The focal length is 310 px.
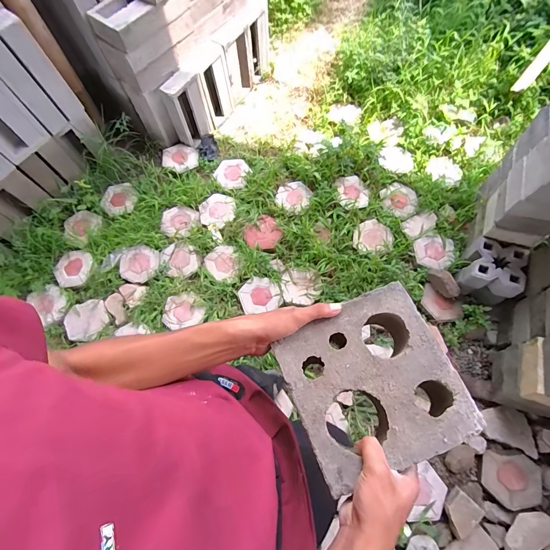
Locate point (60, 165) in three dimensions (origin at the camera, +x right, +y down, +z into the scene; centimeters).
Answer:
(-102.4, -52.2, 149.9)

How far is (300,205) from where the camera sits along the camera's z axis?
163.6 centimetres

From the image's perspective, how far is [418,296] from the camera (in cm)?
147.9

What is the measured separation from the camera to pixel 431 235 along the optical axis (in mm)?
1581

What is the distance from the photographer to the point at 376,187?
166.9 cm

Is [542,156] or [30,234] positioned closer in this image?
[542,156]

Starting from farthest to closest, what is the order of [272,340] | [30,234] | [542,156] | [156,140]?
[156,140] > [30,234] > [542,156] > [272,340]

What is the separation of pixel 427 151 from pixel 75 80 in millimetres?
1862

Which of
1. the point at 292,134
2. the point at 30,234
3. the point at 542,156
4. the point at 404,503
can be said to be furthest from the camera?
the point at 292,134

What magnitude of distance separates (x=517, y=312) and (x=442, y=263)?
1.157ft

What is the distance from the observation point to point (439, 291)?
145.2 cm

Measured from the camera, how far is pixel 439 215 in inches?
62.47

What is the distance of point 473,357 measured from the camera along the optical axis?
1.407 meters

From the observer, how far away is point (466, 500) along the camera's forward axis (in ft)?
3.713

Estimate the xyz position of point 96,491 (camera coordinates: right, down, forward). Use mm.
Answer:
(-97, 118, 171)

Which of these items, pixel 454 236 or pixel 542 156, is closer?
pixel 542 156

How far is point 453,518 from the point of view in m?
1.131

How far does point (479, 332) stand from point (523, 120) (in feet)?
4.031

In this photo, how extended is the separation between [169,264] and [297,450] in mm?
1282

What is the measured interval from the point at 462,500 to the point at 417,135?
1684 millimetres

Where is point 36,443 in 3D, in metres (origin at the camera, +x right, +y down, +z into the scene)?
(-0.126, 0.089, 0.166)

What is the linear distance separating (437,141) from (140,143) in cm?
161.2

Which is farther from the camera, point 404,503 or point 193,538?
point 404,503
